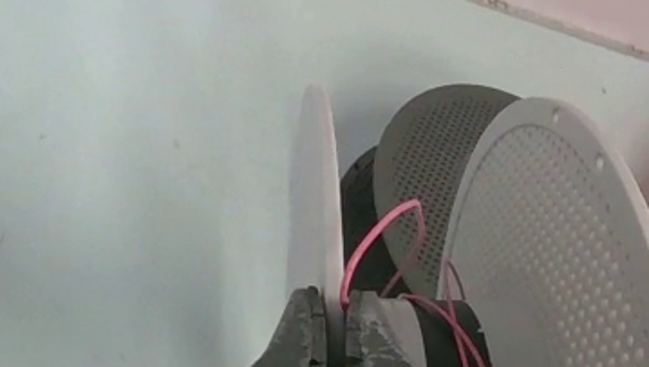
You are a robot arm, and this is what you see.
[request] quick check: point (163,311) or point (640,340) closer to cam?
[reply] point (640,340)
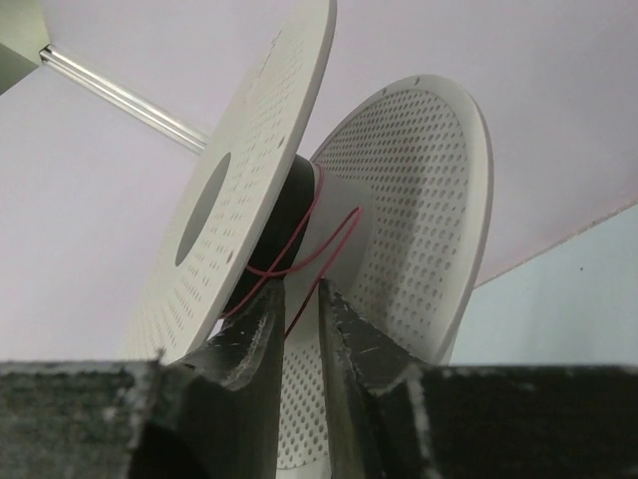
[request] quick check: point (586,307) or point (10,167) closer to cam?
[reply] point (586,307)
